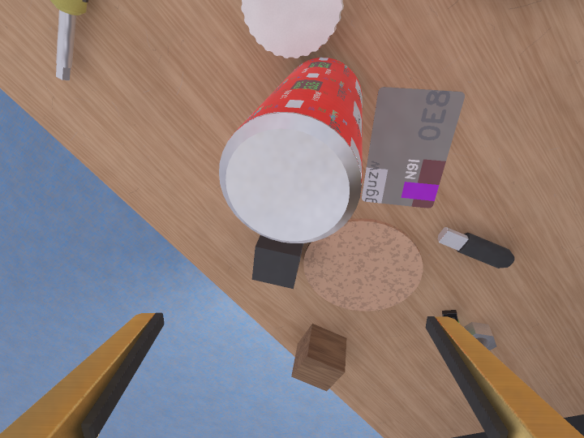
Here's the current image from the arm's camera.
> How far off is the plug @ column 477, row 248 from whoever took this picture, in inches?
10.2 inches
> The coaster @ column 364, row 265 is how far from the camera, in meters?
0.299 meters
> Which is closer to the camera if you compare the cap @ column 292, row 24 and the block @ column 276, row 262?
The cap
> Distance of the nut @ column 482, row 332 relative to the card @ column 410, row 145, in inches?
7.5 inches
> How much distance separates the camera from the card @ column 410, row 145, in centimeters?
23.9 centimeters
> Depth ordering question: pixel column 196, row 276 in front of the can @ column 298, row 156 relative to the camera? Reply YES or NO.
NO
